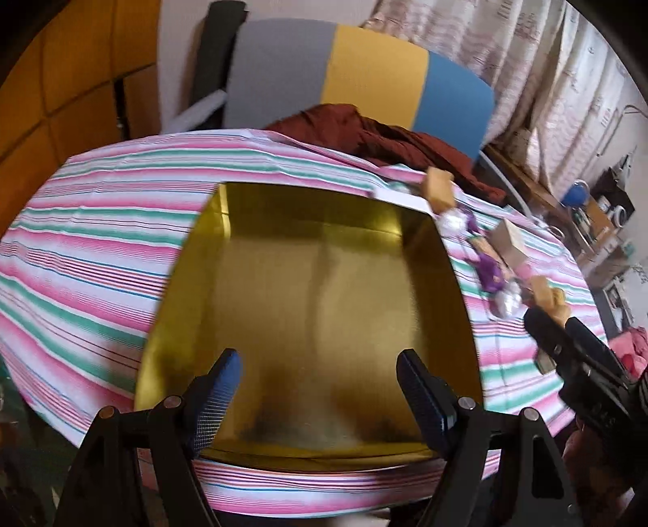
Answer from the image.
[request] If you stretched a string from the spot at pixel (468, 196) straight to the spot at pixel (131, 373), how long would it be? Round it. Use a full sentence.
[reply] A straight line from the spot at pixel (468, 196) to the spot at pixel (131, 373) would be 67 cm long.
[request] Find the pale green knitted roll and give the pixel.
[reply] I can't spot any pale green knitted roll.
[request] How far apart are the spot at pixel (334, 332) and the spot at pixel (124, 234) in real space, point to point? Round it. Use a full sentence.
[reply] From the spot at pixel (334, 332) to the spot at pixel (124, 234) it is 30 cm.
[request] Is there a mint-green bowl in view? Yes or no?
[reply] No.
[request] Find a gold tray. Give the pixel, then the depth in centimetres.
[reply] (316, 292), 26 cm
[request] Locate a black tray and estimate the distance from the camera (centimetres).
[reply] This image doesn't seem to have a black tray in it.
